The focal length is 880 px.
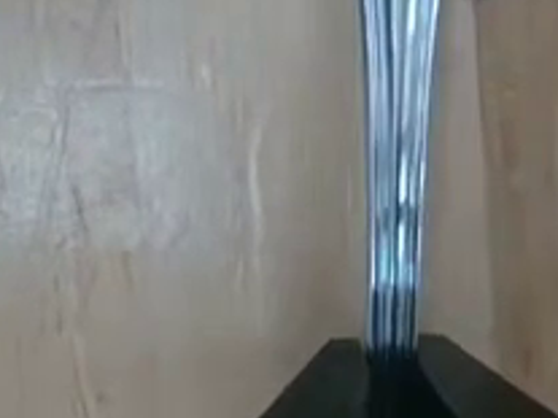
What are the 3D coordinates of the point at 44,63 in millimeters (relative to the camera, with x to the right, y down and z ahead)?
(-29, -18, 111)

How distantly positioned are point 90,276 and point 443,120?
4.9cm

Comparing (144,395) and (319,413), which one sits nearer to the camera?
(319,413)

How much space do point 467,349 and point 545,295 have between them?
12mm

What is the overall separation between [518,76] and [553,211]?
0.056 ft

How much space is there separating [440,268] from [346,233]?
13 mm

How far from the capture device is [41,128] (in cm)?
11.2

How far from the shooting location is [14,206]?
113 mm

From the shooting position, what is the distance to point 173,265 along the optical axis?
11.1cm

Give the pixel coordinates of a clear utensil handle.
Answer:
[389,4]

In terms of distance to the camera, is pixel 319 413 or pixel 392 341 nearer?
pixel 319 413

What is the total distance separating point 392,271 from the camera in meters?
0.108

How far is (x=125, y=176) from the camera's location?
111 millimetres

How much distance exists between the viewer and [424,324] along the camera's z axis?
0.358 ft

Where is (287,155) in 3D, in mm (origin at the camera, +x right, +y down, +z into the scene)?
(1, -7, 109)

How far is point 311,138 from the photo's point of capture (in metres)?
0.109

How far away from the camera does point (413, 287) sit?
4.25 inches
